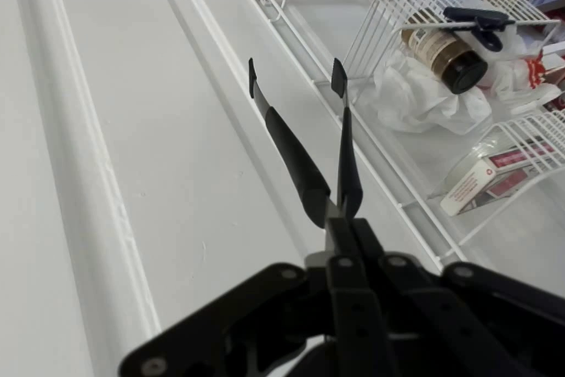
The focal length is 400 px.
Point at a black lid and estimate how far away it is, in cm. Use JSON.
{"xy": [466, 70], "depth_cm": 42.6}
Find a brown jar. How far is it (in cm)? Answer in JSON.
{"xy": [444, 52], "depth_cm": 43.9}
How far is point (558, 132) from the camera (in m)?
0.357
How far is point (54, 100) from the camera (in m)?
0.396
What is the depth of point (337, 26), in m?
0.612
